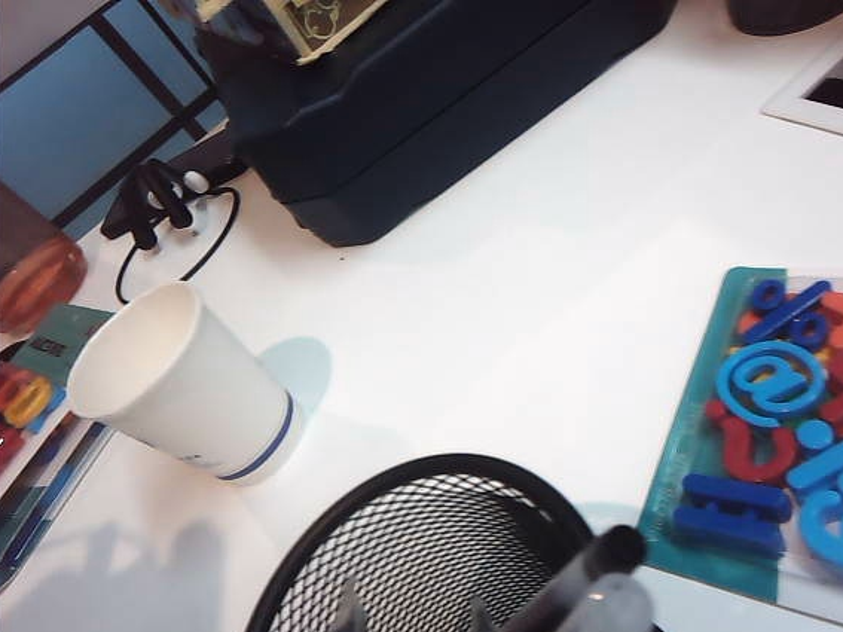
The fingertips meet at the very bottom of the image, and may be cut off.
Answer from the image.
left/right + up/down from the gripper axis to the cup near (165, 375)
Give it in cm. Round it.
12cm to the left, 7cm down
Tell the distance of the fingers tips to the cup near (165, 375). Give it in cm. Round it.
21cm
